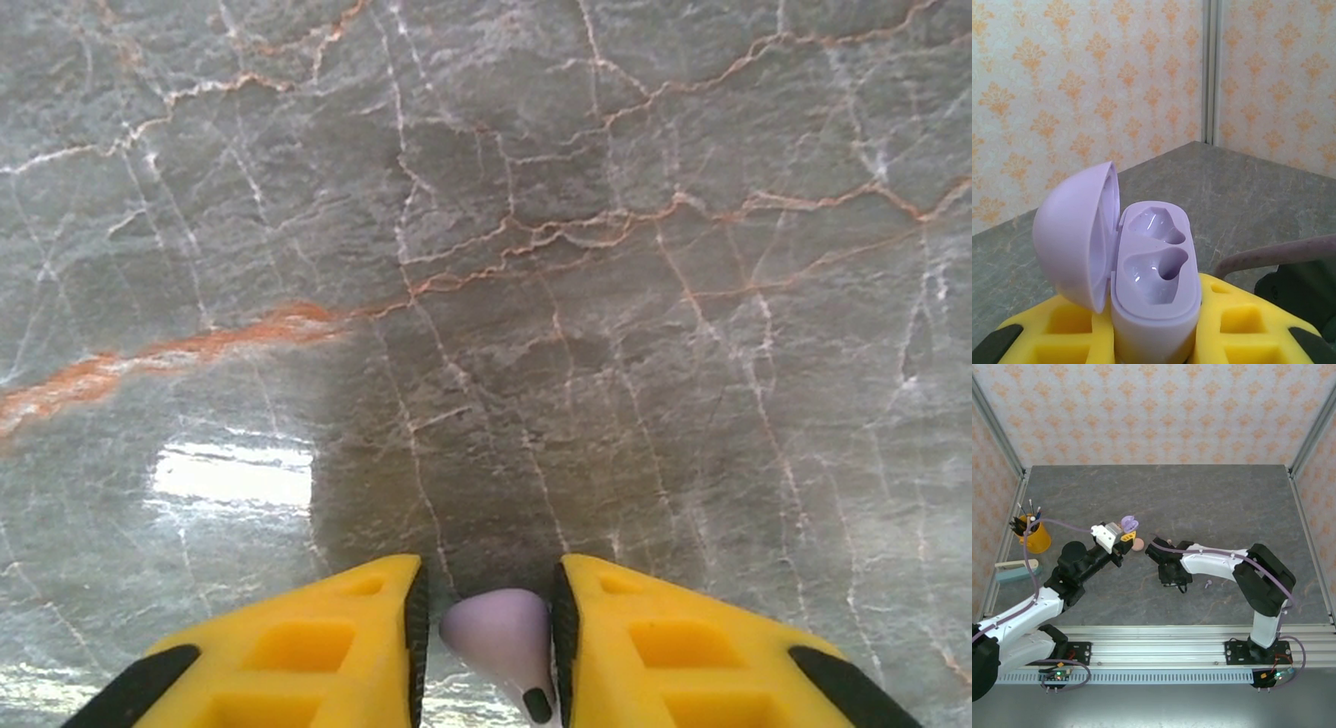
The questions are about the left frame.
### i need the depth for the lilac earbud at (505,635)
A: 8.8 cm B: 4.0 cm C: 19.2 cm
A: 8.8 cm

### How much distance separates the camera from the spot at (226,642)?
A: 6.5 cm B: 11.2 cm
A: 6.5 cm

### If I drew a straight line from the spot at (853,242) to the lilac earbud at (505,635), how long would it be?
A: 11.8 cm B: 7.4 cm
B: 7.4 cm

### depth from camera for the spot at (670,359)
A: 2.1 cm B: 5.3 cm C: 3.3 cm D: 8.4 cm
D: 8.4 cm

### Compute the depth of the spot at (47,509) in camera coordinates.
A: 15.8 cm B: 9.1 cm C: 27.4 cm
B: 9.1 cm

### Is the separation between the spot at (853,242) and the camera under 3.5 cm?
A: Yes B: No
B: No

